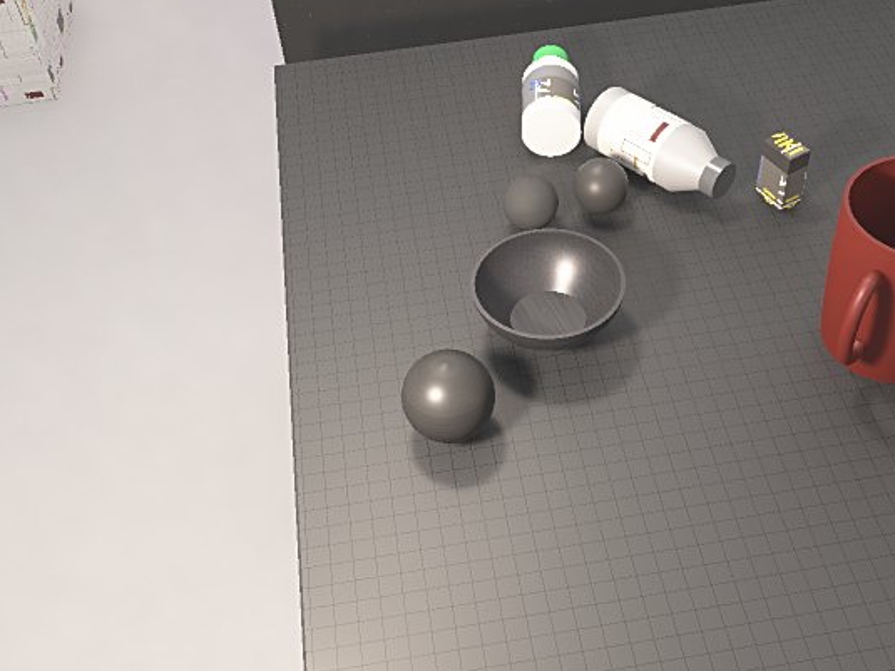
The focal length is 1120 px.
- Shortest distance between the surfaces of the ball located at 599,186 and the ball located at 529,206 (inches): 0.6
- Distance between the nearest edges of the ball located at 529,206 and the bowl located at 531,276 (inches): 1.5
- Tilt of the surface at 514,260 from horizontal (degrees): 60
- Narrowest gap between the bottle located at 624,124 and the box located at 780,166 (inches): 0.8
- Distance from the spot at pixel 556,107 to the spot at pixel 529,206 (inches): 4.1
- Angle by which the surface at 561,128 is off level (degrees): 90
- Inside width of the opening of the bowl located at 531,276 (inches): 4.0
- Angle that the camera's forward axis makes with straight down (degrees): 42
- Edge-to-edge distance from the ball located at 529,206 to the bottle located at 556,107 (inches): 2.4
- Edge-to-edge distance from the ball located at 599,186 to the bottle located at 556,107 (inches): 1.7
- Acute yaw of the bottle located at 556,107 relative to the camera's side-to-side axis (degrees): 87
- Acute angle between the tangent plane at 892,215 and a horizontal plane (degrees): 88
